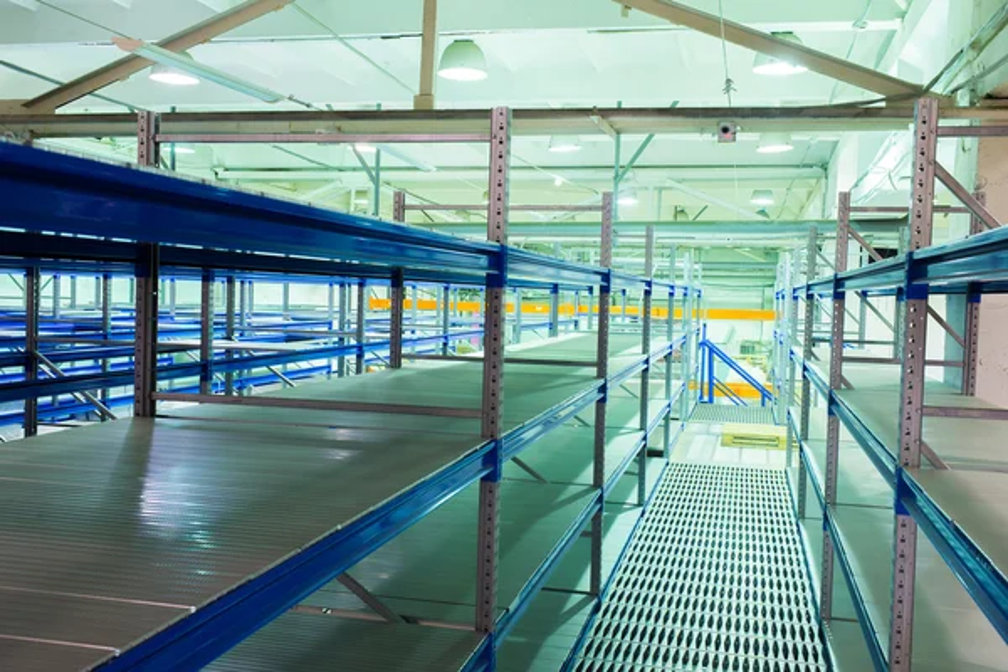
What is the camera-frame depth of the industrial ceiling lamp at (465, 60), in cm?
568.0
